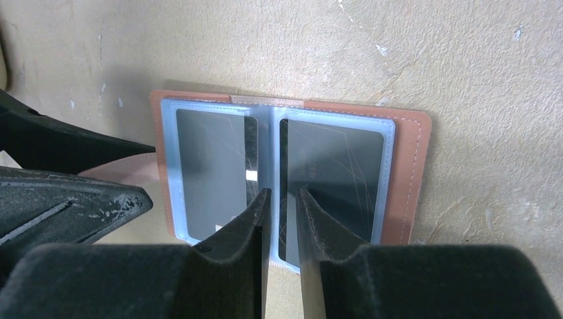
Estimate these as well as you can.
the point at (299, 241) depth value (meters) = 0.15
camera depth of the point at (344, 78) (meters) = 0.13
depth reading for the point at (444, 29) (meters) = 0.11
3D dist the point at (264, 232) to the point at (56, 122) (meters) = 0.16
